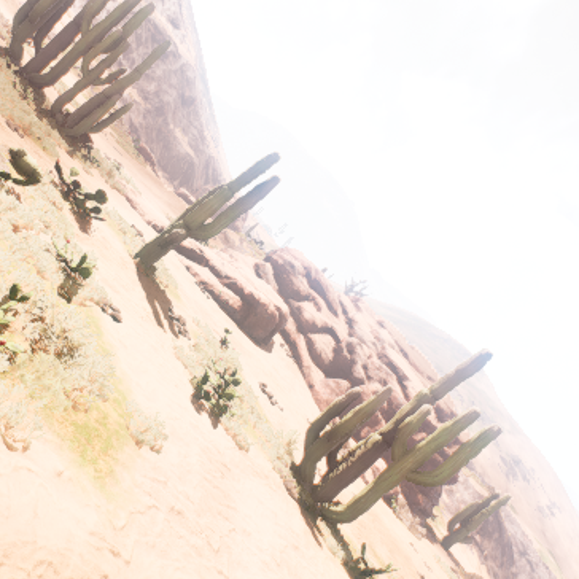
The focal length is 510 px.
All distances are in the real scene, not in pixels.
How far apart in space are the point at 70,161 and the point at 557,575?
2521 inches

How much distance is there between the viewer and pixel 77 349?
4.38 metres

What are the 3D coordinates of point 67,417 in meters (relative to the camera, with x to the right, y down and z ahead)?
(-1.76, 1.00, 3.85)

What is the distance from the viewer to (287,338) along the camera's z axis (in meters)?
20.6

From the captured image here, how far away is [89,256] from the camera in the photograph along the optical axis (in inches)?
284

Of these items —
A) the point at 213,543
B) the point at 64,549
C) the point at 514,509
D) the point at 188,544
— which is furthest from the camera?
the point at 514,509

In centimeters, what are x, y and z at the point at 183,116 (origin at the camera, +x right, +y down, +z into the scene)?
(-1081, -1750, 4908)

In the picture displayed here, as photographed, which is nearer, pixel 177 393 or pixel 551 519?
pixel 177 393

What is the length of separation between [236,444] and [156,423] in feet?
7.99

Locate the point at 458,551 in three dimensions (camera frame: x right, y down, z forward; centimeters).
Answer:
(851, 1364, 3015)

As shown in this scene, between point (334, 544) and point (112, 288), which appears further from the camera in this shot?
point (334, 544)

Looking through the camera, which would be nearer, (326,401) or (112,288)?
(112,288)

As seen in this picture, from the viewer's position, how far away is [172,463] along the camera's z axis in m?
5.09

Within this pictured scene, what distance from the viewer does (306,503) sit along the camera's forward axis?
27.6 feet

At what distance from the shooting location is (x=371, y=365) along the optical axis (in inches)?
853

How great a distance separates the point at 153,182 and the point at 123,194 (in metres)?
10.5

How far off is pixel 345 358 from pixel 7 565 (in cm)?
1914

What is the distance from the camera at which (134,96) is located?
4033cm

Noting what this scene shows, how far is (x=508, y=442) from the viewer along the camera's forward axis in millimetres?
75940

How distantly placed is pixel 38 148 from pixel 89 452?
7232mm

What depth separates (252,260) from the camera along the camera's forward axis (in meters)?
23.6

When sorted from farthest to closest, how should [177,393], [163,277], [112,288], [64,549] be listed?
[163,277] → [112,288] → [177,393] → [64,549]

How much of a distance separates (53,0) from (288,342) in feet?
47.2
